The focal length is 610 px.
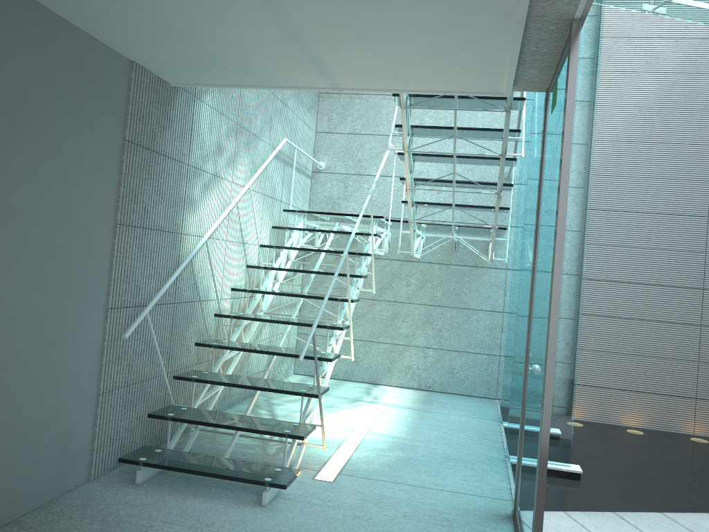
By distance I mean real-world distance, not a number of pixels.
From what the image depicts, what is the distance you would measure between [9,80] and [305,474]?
7.52 feet

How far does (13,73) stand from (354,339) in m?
4.24

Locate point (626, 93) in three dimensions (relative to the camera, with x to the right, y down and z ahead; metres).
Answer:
(2.42, -1.34, 5.46)

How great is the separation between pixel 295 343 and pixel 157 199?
3.10 meters

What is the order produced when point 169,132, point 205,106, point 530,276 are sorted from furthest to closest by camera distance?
point 205,106
point 169,132
point 530,276

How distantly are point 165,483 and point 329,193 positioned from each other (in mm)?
3640

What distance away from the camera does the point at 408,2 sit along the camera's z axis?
6.73 ft

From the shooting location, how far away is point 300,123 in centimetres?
564

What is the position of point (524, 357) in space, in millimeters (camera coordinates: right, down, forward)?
(858, 570, 3097)

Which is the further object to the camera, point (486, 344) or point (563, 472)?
point (486, 344)

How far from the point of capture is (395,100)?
403cm

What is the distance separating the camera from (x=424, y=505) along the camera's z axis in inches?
116

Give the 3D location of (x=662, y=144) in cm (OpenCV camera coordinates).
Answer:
(270, -88, 537)

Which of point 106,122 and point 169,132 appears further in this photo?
point 169,132

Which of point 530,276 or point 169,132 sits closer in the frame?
point 530,276

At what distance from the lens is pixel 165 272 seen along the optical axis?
3426 mm

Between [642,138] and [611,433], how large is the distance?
255cm

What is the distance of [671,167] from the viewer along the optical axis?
5345mm

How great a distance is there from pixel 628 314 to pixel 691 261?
69cm

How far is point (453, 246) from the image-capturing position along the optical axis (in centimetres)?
584

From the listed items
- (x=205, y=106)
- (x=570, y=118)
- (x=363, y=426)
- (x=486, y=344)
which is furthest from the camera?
(x=486, y=344)

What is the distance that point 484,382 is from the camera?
5.72m

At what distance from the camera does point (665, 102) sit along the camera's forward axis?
538cm
